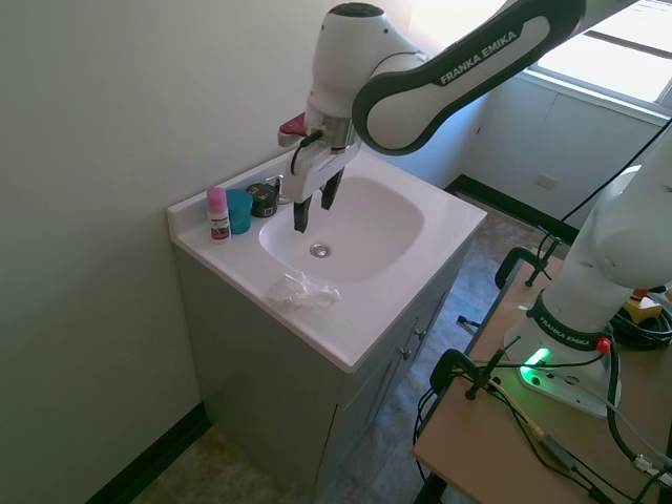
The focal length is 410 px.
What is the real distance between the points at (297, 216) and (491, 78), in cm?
36.5
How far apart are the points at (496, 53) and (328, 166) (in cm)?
29.3
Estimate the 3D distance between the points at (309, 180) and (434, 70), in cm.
23.6
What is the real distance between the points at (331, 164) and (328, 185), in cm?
9.3
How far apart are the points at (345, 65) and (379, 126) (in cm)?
10.9
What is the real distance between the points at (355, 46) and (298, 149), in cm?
14.7
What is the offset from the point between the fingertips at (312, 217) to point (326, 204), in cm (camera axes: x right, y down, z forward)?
2.4, -2.7, 2.0
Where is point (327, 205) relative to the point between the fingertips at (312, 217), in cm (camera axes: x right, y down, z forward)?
2.6, -2.5, 2.0
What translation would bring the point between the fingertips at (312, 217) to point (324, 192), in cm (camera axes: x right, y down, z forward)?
2.3, -4.7, 0.5
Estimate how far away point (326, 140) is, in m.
0.60
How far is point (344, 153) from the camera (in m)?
0.69
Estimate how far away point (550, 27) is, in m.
0.41
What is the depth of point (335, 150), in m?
0.62
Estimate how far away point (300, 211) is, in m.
0.68
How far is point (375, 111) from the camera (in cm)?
47.0
